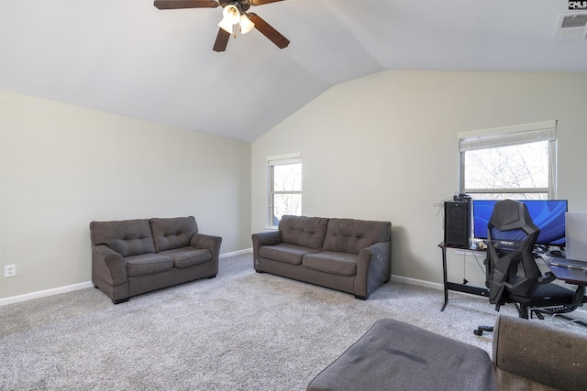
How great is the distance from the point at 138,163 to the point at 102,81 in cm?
121

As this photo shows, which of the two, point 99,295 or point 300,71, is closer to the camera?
point 99,295

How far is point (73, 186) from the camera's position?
3.47 meters

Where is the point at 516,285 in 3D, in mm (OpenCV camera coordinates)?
(1660, 668, 2049)

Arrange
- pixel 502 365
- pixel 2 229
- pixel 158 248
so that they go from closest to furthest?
pixel 502 365
pixel 2 229
pixel 158 248

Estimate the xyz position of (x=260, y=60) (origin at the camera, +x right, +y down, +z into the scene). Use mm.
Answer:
(-439, -1768, 3615)

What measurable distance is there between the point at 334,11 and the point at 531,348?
2923 mm

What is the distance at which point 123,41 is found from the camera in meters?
2.82

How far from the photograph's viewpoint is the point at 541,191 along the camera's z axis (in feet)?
9.70

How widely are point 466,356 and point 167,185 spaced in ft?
14.1

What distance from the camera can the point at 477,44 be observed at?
2539mm

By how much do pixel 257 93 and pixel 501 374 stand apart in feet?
13.6

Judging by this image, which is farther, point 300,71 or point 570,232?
point 300,71

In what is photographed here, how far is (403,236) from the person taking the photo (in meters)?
3.82

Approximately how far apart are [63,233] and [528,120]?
551cm

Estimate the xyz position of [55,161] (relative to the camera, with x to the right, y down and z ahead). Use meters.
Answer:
(-2.87, -0.41, 3.33)

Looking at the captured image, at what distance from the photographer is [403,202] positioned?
12.5 feet

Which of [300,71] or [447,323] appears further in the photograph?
[300,71]

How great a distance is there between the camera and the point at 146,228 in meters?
3.85

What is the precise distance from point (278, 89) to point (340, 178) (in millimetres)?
1702

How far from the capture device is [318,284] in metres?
3.57

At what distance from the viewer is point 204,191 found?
4902mm

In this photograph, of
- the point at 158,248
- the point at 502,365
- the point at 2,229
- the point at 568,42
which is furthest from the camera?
the point at 158,248
